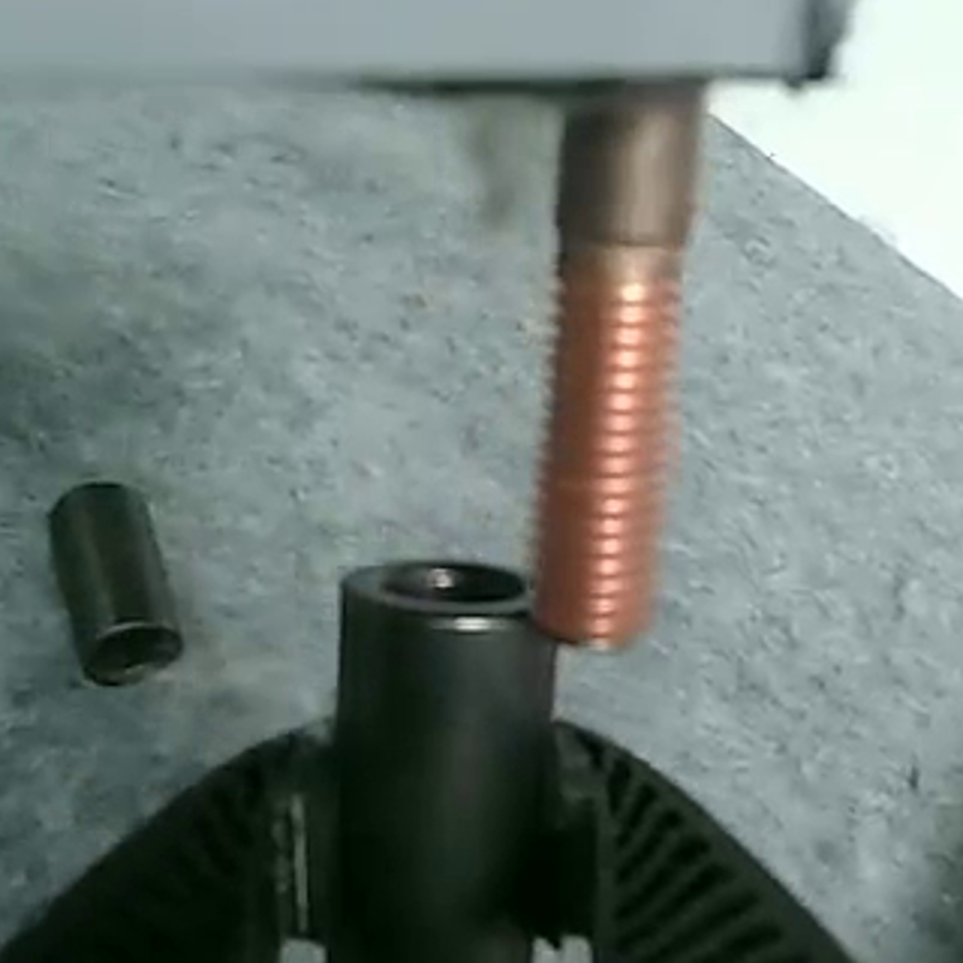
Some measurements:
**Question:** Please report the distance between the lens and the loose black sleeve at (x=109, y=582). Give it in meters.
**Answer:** 0.233 m

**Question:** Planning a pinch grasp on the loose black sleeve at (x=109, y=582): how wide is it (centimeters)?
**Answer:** 1.7 cm

